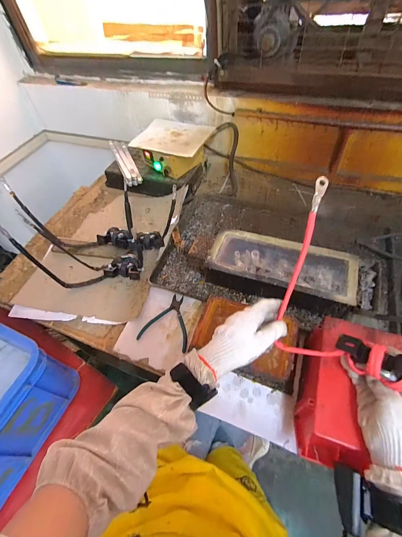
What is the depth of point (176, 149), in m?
0.899
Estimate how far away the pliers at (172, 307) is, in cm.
63.6
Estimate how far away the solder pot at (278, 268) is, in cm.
64.2
